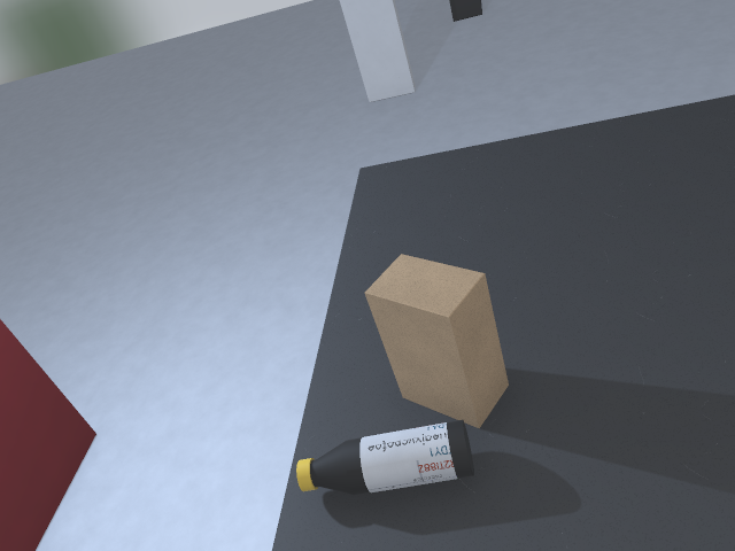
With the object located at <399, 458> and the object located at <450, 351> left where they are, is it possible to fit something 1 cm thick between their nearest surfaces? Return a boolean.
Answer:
True
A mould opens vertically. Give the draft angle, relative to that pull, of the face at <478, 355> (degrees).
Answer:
0°
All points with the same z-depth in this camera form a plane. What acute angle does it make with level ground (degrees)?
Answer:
54°
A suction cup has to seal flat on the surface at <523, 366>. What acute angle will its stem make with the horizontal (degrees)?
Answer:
90°
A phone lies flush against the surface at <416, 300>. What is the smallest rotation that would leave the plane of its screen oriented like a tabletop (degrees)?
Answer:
1°
